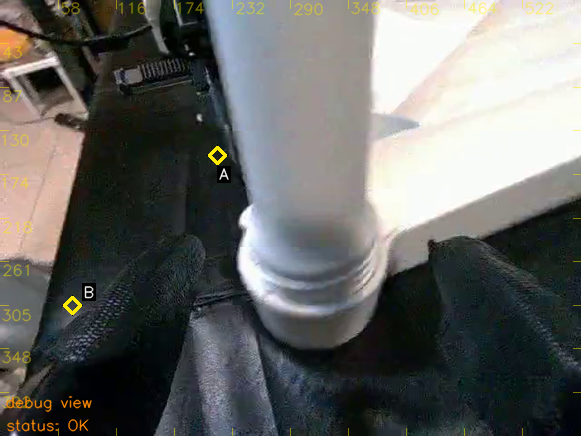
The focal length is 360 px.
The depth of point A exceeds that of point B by 0.079 m.
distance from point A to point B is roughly 0.139 m
